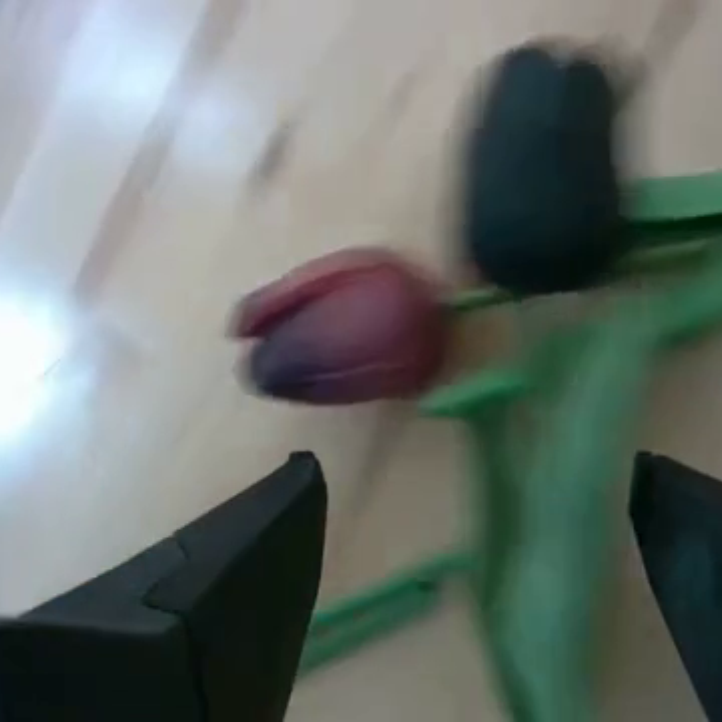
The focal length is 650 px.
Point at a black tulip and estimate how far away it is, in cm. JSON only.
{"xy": [540, 139], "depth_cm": 10.9}
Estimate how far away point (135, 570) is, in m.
0.066
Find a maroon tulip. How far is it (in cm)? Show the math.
Position in the image: (343, 327)
Opposite edges: (244, 340), (447, 313)
Span in pixels = sqrt((447 - 244)^2 + (340 - 313)^2) = 205 px
Actual span ≈ 4.3 cm
Distance = focal length * actual span / span in pixels = 650 * 4.3 / 205 = 13.6 cm
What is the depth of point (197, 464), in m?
0.178
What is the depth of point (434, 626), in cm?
14.9
